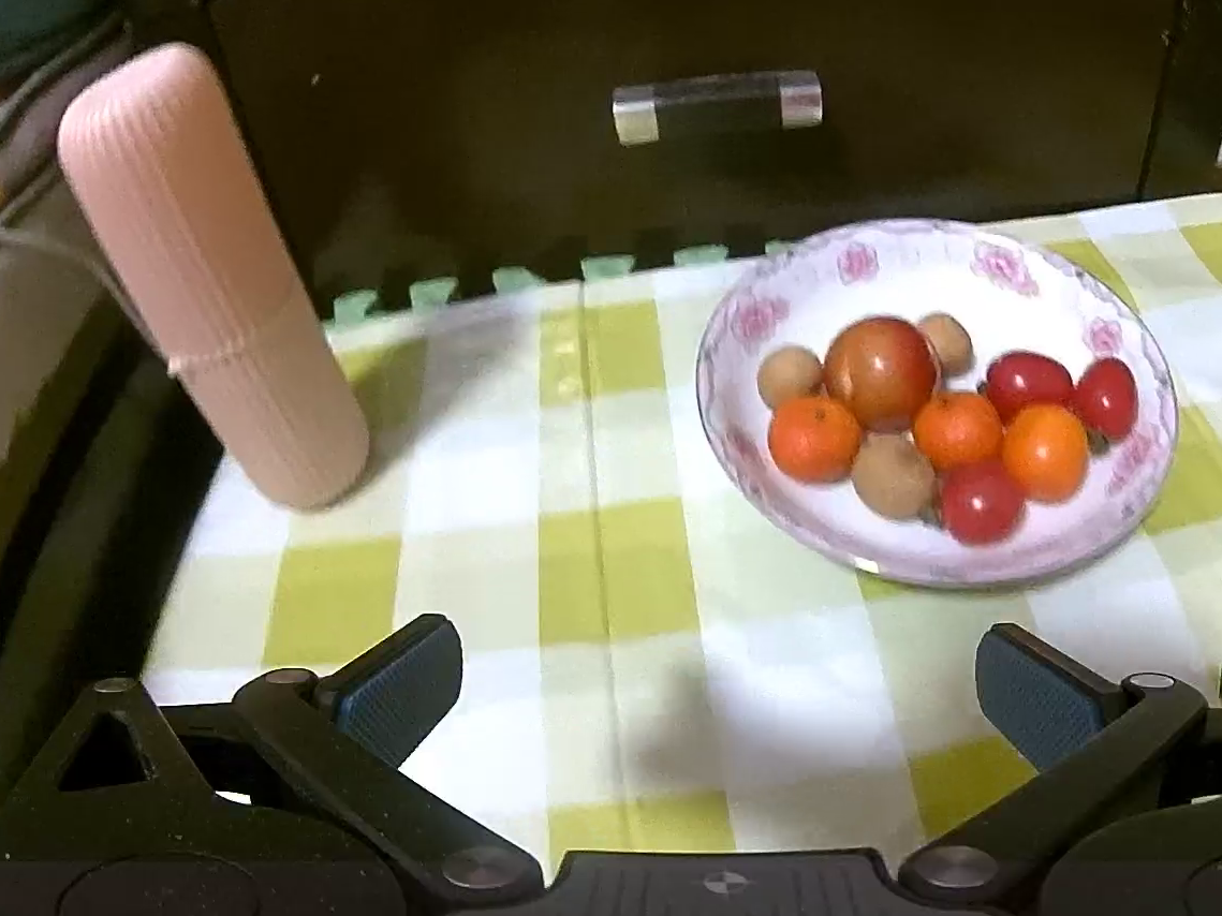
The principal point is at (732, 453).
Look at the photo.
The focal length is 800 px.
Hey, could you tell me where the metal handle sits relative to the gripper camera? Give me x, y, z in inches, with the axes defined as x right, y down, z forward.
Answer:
(-0.1, -5.7, 12.7)
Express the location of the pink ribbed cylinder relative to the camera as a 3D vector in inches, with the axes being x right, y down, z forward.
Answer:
(-6.4, -2.1, 8.3)
